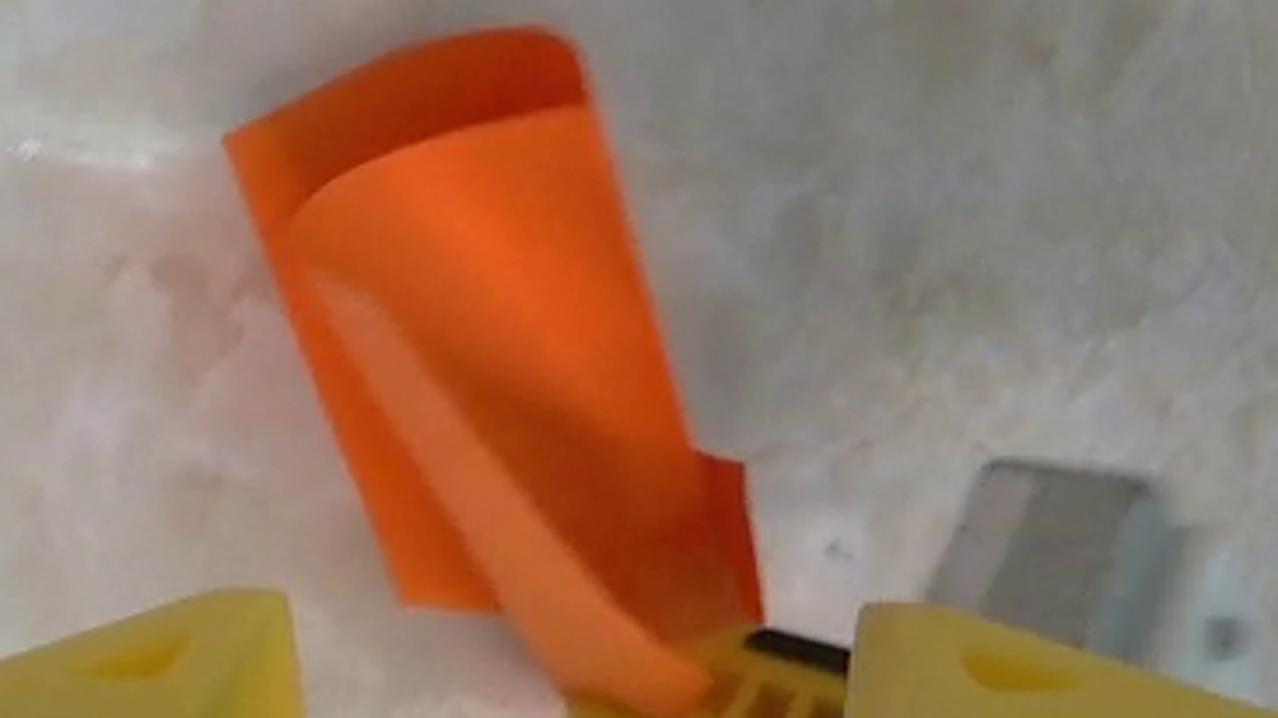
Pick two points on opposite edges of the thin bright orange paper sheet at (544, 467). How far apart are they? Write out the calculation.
Physical span ~ 12.1 cm
Edge pixels: (383, 62), (642, 712)
Span in pixels = sqrt((642 - 383)**2 + (712 - 62)**2) = 700 px
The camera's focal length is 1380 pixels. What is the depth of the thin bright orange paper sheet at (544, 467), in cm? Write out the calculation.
Distance from the camera = focal length * physical span / span in pixels = 1380 * 12.1 / 700 = 23.9 cm
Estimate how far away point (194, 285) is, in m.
0.22
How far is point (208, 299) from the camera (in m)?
0.23
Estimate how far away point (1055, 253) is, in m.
0.42
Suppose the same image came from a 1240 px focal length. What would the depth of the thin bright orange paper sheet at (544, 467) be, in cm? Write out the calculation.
Distance from the camera = focal length * physical span / span in pixels = 1240 * 12.1 / 700 = 21.4 cm
